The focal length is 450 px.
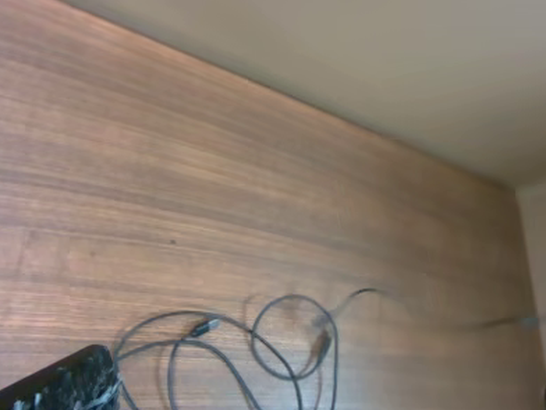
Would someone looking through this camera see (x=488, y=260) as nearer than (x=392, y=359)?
No

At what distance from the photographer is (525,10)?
0.539m

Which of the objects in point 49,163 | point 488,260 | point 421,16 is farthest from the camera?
point 488,260

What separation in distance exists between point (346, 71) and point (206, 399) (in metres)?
0.484

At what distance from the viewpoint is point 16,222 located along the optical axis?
484 mm

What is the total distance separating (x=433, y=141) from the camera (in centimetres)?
84.0

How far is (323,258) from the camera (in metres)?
0.664

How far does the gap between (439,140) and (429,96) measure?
0.474ft

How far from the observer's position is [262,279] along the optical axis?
1.977ft

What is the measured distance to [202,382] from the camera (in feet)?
1.718

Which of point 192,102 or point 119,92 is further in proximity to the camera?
point 192,102

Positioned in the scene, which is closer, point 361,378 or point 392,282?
point 361,378

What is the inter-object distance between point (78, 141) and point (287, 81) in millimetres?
315

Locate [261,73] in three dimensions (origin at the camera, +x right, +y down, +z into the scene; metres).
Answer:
(-0.015, -0.198, 0.692)

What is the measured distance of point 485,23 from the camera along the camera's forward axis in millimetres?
564

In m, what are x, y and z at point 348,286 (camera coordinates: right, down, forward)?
(0.116, 0.123, 0.672)

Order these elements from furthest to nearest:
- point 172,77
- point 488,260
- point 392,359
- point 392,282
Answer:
point 488,260
point 392,282
point 392,359
point 172,77

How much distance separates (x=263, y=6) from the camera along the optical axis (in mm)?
573

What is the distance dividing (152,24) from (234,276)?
0.344 m

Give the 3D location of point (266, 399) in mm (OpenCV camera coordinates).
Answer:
(-6, 238, 555)

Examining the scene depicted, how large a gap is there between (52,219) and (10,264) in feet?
0.188

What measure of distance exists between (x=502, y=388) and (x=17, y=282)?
2.583 ft

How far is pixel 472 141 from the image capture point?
32.74 inches
